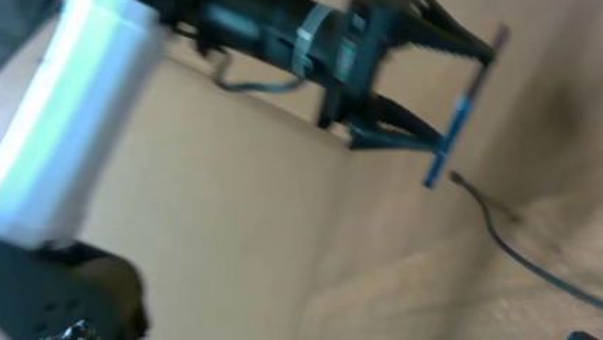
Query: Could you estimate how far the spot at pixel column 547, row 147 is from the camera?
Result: 378 mm
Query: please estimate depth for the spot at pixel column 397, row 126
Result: 375 mm
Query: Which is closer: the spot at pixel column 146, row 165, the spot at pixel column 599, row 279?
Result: The spot at pixel column 599, row 279
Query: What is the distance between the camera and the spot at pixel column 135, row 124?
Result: 1098 mm
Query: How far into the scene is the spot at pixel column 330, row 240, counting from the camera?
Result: 1029 mm
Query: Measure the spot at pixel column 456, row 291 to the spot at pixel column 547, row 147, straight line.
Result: 156 mm
